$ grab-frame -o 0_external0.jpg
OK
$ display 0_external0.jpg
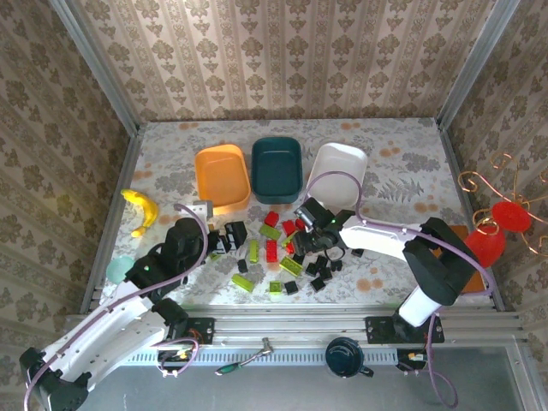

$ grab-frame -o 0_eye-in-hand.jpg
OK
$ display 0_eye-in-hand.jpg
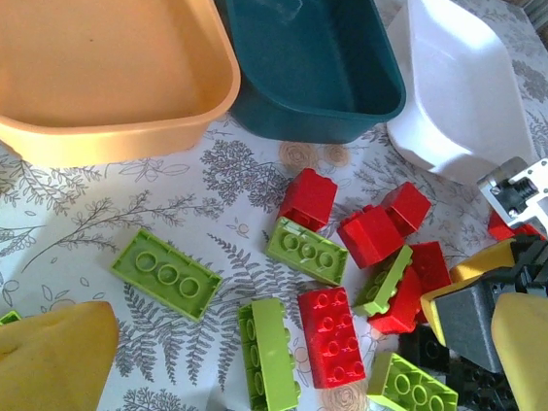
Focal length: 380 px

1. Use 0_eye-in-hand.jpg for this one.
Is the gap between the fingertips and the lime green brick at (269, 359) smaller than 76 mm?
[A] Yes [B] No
B
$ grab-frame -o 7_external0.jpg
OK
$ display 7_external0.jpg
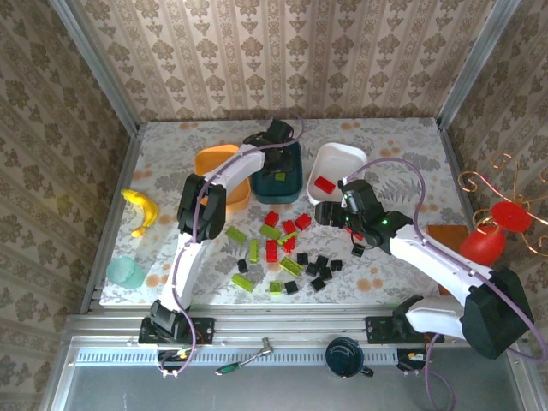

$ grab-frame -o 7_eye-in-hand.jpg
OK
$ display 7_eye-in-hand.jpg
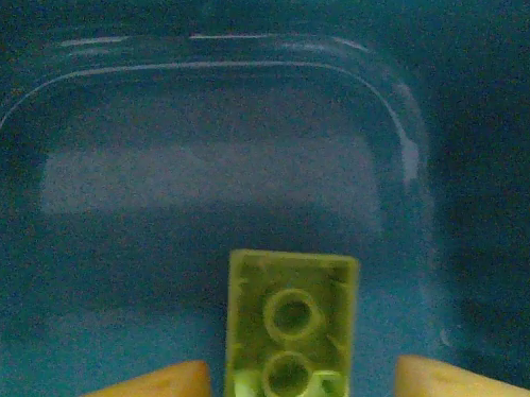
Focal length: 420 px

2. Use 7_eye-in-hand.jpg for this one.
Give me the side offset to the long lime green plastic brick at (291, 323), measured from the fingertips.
3 mm to the left
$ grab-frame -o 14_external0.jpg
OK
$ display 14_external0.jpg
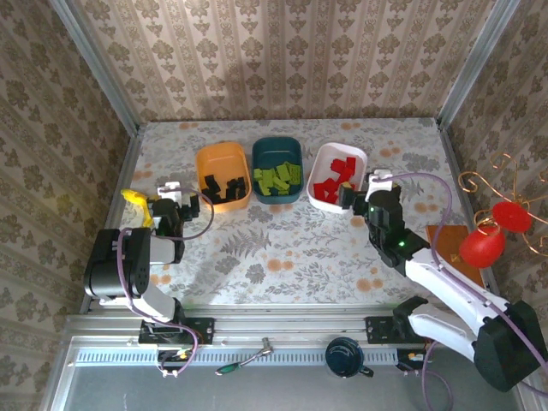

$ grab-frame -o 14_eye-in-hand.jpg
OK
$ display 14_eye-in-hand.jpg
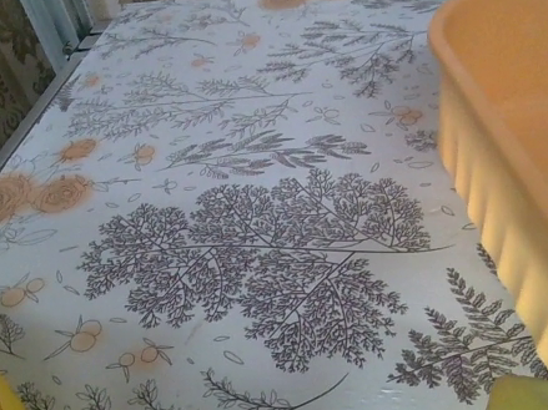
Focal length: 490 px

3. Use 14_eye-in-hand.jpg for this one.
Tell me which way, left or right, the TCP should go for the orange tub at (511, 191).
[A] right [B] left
A
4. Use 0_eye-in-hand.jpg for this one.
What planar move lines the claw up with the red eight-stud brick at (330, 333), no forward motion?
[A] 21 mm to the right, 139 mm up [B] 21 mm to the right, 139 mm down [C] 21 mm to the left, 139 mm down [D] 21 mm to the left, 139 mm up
B
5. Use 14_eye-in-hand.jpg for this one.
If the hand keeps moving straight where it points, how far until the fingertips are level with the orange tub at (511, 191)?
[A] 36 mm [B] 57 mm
B
